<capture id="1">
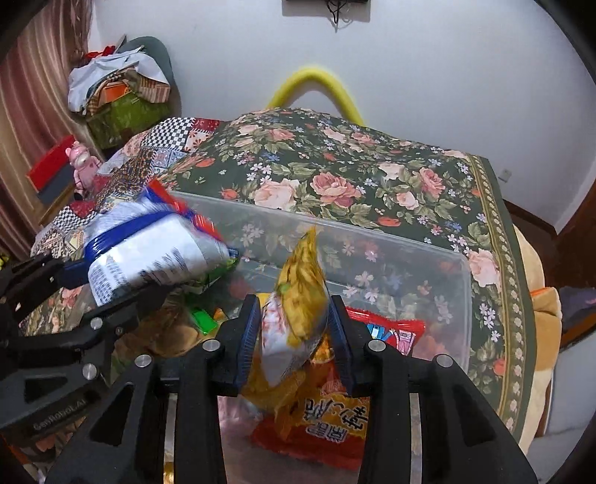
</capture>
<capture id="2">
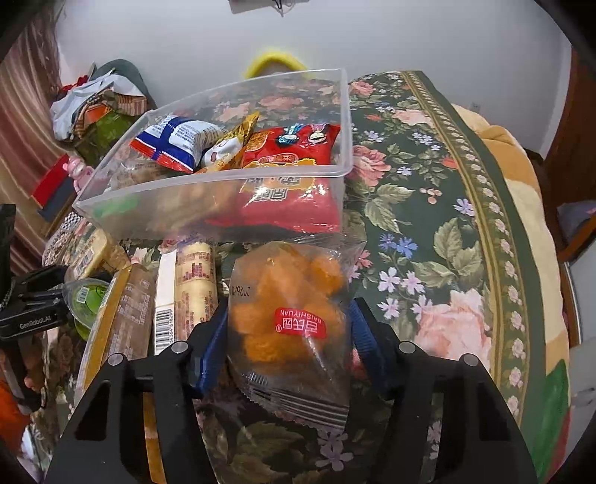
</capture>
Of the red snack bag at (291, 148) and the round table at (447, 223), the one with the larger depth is the red snack bag.
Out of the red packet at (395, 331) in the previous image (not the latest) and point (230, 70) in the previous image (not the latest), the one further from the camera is point (230, 70) in the previous image (not the latest).
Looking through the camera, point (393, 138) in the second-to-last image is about fifty centimetres away.
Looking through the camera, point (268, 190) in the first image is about twenty-six centimetres away.
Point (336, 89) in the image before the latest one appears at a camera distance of ninety-five centimetres.
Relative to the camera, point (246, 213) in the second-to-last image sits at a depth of sixteen centimetres.
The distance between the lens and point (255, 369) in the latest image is nine centimetres.
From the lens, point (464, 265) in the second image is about twelve centimetres away.
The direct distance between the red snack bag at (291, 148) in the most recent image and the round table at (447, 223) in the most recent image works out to thirteen centimetres.
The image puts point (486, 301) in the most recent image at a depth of ten centimetres.
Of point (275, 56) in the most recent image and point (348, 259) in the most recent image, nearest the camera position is point (348, 259) in the most recent image.
